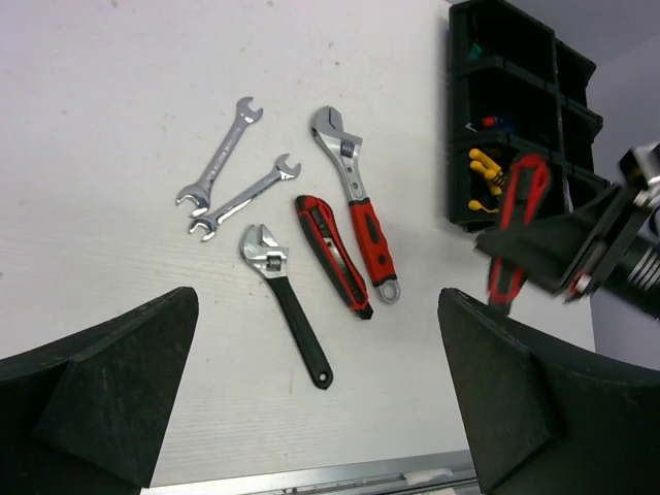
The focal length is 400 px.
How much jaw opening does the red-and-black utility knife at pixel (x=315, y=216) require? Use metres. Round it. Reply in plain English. Width-wise, the red-and-black utility knife at pixel (x=315, y=216) comes in at 0.03 m.
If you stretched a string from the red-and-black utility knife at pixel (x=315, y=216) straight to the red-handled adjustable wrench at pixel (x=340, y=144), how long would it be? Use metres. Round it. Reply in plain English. Going straight from the red-and-black utility knife at pixel (x=315, y=216) to the red-handled adjustable wrench at pixel (x=340, y=144) covers 0.11 m.
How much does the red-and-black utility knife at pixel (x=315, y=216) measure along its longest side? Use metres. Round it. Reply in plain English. The estimated length of the red-and-black utility knife at pixel (x=315, y=216) is 0.15 m.
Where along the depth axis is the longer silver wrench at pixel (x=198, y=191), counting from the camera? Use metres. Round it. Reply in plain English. From the lens, the longer silver wrench at pixel (x=198, y=191) is about 0.40 m away.
